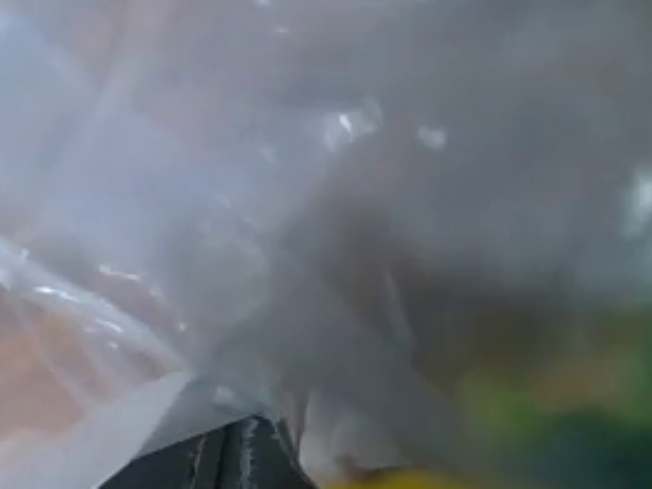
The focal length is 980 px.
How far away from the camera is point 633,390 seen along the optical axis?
0.106 metres

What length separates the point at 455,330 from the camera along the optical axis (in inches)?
4.37

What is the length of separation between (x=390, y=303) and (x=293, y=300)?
1.2 centimetres

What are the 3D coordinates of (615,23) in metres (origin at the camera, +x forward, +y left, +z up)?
(0.093, -0.027, 0.021)

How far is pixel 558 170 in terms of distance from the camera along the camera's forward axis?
101 millimetres

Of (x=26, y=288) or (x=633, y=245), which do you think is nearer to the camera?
(x=633, y=245)

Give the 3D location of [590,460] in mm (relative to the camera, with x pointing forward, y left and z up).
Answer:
(111, -30, -24)

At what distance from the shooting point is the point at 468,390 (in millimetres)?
114

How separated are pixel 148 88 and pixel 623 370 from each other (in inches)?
2.45

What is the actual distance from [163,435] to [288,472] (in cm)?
2.1

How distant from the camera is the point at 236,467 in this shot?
0.346 feet

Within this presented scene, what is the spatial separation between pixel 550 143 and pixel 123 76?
1.96 inches

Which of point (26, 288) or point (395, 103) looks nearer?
point (395, 103)

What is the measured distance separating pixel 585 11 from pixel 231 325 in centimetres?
5.6

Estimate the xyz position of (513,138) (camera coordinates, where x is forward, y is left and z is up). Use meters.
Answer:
(0.101, -0.019, 0.011)

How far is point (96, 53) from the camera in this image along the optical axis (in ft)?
0.376

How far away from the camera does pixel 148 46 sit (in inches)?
4.40

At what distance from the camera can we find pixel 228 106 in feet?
0.363

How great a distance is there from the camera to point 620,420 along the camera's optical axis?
10.8 cm
